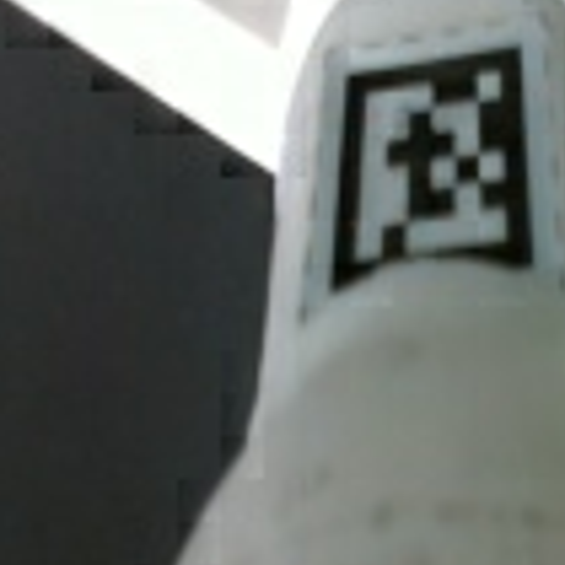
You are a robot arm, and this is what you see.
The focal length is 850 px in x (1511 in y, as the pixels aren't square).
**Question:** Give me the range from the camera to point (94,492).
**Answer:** Approx. 0.330 m

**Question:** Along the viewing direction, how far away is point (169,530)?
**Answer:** Approx. 0.330 m

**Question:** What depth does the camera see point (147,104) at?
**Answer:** Approx. 0.249 m

